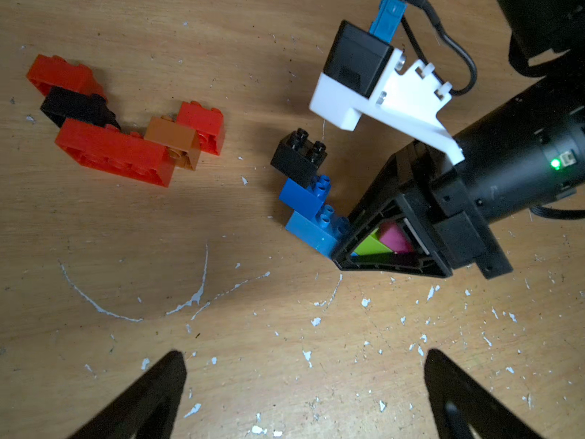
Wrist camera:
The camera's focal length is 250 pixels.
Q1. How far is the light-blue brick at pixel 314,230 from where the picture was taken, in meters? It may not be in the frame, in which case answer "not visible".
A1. 0.181 m

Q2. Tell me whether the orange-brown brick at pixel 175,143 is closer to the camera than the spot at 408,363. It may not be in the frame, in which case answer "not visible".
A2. Yes

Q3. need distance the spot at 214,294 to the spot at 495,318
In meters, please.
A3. 0.287 m

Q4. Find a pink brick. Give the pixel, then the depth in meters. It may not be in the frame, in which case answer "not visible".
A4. 393,236, 0.162 m

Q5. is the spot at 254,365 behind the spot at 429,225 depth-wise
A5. Yes

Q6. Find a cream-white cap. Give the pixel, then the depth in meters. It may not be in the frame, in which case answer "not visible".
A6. not visible

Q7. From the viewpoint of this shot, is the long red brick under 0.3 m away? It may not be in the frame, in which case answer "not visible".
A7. Yes

